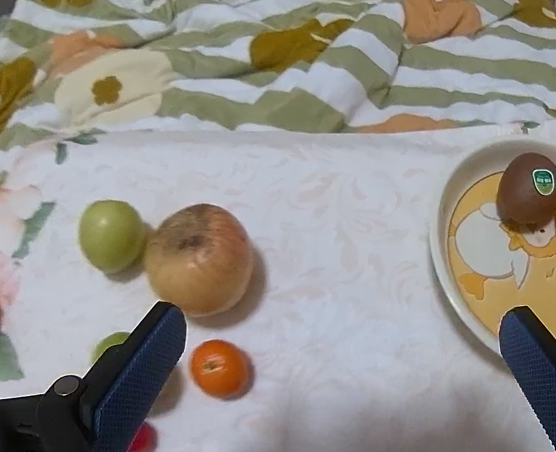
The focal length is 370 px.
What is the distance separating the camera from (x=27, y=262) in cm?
30.1

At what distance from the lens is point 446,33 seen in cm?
67.6

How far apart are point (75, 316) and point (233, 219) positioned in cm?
16.6

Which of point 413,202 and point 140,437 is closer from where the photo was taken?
point 140,437

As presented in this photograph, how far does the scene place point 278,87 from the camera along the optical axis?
0.553m

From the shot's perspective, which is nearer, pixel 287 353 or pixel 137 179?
pixel 287 353

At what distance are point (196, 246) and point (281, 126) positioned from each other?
331 mm

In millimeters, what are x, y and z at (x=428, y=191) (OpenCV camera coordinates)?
(121, -27, 285)

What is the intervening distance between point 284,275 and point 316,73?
380 millimetres

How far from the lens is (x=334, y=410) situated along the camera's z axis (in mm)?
216

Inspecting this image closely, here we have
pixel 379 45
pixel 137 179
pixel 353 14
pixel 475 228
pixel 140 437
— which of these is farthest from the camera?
pixel 353 14

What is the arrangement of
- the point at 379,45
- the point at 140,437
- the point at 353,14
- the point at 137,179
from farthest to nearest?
the point at 353,14 > the point at 379,45 > the point at 137,179 > the point at 140,437

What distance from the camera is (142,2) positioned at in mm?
809

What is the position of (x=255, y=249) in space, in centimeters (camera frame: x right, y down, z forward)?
(-1.7, 1.7, 28.1)

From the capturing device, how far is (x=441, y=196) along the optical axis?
0.242m

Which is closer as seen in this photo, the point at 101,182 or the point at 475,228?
the point at 475,228

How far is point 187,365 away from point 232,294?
0.068 meters

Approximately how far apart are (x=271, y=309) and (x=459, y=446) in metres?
0.158

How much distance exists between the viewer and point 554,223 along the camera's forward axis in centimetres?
24.5

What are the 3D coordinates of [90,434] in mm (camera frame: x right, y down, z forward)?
(-42, 44, 64)

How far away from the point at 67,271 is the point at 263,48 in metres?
0.543

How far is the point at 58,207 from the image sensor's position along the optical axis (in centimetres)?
32.7

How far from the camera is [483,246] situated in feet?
0.815
